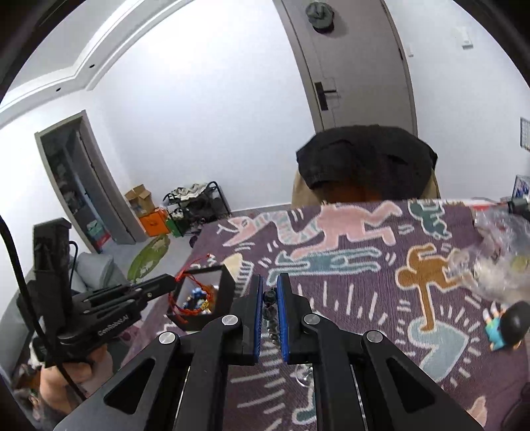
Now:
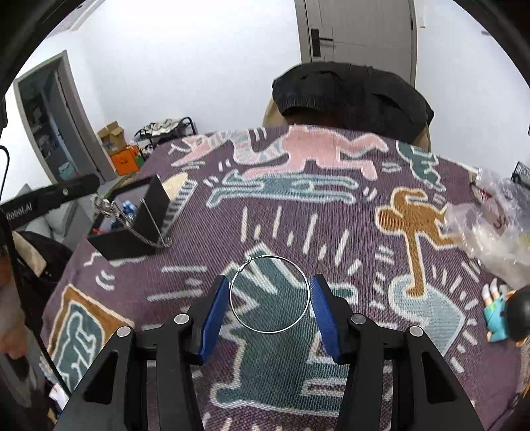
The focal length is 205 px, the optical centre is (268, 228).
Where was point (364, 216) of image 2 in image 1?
[387, 279]
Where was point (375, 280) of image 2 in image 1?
[397, 325]
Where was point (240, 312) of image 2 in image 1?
hidden
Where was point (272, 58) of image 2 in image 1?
[284, 118]
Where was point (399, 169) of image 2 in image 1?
[412, 229]
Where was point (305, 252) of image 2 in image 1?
[348, 314]
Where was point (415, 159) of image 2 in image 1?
[424, 215]
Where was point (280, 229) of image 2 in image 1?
[328, 299]
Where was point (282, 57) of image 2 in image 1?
[293, 116]
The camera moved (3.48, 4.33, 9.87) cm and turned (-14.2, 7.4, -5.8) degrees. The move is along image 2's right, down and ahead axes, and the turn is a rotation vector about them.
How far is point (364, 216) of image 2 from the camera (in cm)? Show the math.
Same point in image 1: (387, 279)
Lens distortion: too large to triangulate
Depth by eye ~ 25.2 cm
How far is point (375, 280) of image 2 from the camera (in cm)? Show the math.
Same point in image 1: (397, 325)
Lens distortion: too large to triangulate
Depth by eye ~ 19.3 cm
